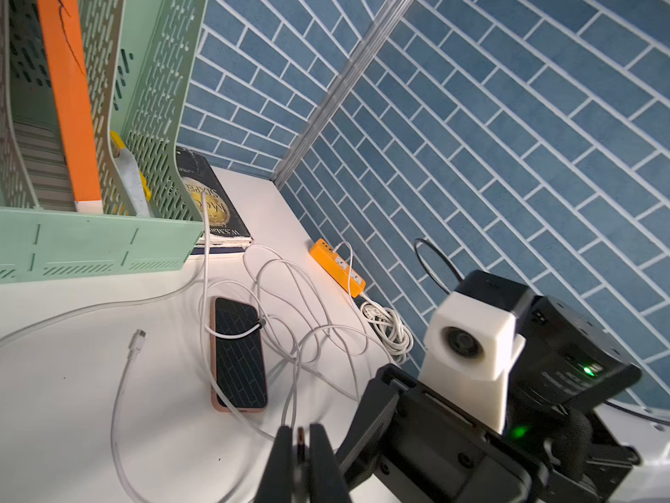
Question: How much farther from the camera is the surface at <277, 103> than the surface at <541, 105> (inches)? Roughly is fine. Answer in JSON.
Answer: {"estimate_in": 3}

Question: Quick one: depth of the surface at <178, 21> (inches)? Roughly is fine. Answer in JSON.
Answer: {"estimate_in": 14}

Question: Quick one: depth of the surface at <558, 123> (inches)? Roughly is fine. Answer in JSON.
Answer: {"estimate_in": 22}

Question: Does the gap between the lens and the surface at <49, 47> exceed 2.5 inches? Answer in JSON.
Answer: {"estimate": true}

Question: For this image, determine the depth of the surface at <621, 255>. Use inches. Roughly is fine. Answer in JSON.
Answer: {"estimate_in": 21}

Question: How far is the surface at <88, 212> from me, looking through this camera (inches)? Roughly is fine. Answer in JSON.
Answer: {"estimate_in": 9}

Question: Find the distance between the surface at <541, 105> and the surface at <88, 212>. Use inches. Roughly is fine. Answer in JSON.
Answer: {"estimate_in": 28}

